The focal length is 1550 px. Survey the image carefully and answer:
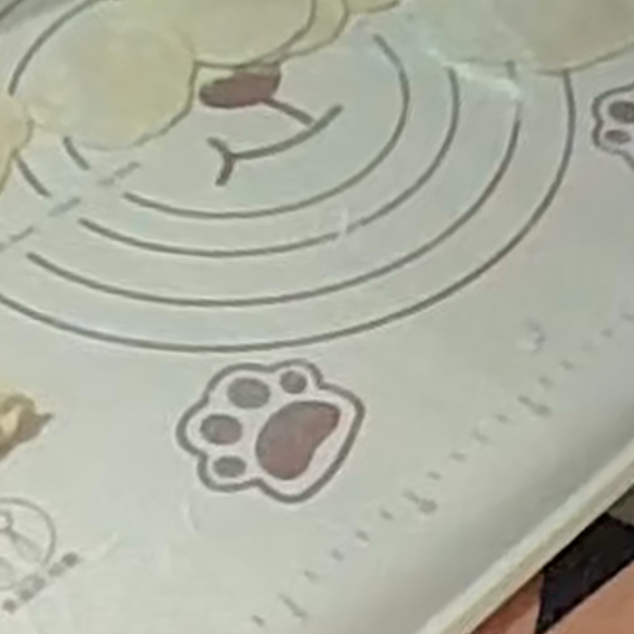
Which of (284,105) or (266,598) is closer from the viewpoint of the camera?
(266,598)

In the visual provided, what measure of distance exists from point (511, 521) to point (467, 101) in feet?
0.576

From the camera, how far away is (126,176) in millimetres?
514

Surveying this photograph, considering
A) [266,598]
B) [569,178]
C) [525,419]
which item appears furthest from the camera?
[569,178]

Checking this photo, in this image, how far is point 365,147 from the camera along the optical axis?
20.58 inches

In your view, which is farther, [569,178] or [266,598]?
[569,178]

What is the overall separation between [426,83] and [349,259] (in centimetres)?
9.1

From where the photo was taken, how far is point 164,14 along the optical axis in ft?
1.864

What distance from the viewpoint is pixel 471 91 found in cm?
54.2

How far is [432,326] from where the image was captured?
1.538 ft

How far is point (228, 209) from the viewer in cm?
50.6

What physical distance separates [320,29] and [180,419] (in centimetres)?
18.3

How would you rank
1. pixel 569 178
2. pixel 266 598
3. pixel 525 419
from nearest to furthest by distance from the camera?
pixel 266 598, pixel 525 419, pixel 569 178

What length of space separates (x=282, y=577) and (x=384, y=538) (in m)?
0.030

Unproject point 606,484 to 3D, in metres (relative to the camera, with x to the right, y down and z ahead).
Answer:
(0.081, 0.047, 0.433)

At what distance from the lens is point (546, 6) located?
1.878 ft

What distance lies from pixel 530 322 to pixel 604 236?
0.045m

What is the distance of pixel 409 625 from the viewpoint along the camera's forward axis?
0.402m

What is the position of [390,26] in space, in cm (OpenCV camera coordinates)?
(2.7, -10.6, 56.6)

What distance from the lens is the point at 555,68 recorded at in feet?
1.806

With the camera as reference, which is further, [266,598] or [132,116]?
[132,116]

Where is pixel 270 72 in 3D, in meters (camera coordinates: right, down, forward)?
(-0.016, -0.086, 0.547)

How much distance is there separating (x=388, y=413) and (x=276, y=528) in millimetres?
51
